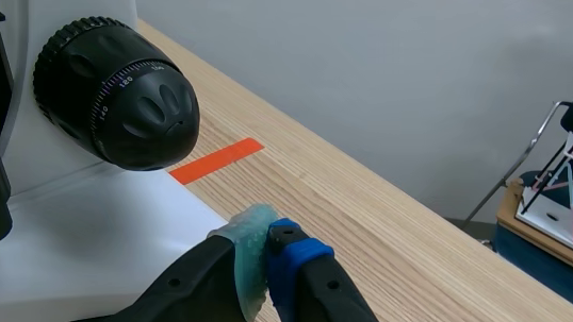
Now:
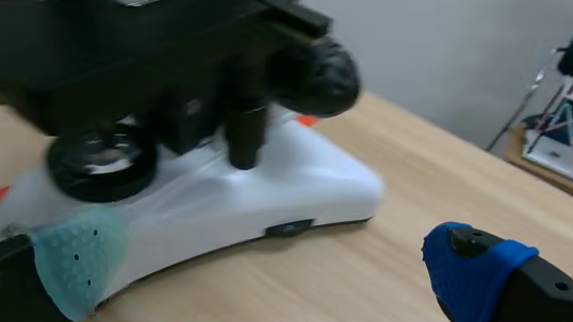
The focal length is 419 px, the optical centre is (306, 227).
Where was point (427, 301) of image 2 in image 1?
out of view
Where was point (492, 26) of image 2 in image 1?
[493, 72]
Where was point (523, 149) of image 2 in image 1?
[518, 208]
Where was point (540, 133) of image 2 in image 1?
[537, 192]
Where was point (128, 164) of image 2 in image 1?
out of view
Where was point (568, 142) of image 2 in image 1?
[568, 205]
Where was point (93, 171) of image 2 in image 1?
out of view
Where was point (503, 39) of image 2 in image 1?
[504, 88]
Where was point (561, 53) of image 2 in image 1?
[565, 107]
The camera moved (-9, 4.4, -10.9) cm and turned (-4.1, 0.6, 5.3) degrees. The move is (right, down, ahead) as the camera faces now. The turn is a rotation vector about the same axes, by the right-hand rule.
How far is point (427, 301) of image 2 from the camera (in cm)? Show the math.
In image 1: out of view, so can't triangulate
Depth ~ 33.1 cm
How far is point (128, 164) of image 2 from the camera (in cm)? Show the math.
In image 1: out of view, so can't triangulate
Depth ~ 25.4 cm
